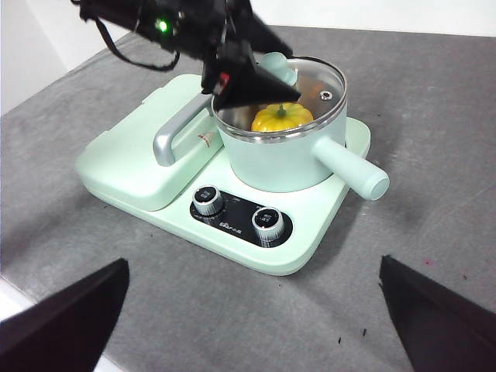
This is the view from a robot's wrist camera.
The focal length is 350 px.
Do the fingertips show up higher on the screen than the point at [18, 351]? Yes.
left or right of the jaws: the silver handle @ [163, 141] My answer: left.
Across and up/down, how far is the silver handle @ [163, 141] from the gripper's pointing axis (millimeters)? The in-plane displacement from the gripper axis to the silver handle @ [163, 141] amounts to 111 mm to the left and 33 mm down.
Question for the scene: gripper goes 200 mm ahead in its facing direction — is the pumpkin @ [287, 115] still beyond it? Yes
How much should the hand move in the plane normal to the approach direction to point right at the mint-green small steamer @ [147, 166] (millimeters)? It's 137 mm to the left and 68 mm down.
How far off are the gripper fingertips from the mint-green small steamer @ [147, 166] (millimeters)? I'd put it at 357 mm.
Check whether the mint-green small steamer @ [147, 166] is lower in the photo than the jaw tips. No.
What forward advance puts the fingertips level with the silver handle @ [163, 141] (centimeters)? 31.2 cm along the approach axis.
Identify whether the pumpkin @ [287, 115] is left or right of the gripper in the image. My answer: right.
